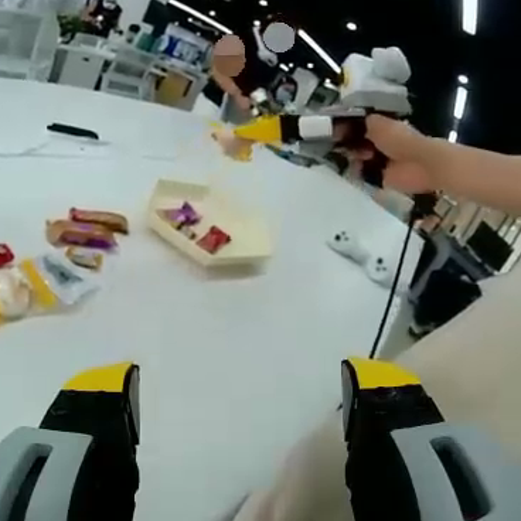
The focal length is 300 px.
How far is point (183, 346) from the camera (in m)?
0.273
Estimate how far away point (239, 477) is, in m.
0.173
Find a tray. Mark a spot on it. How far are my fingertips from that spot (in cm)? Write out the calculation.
Where the fingertips would meet: pixel (229, 340), depth ≈ 12.4 cm
Tray: pixel (248, 222), depth ≈ 53.4 cm
Forward = object depth - fingertip depth = 53.4 - 12.4 = 41.0 cm
Right of the fingertips ≈ 2.7 cm
Down from the fingertips ≈ -5.3 cm
Straight-line distance = √(forward² + right² + down²) = √(41.0² + 2.7² + (-5.3)²) = 41.4 cm
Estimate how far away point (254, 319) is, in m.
0.355
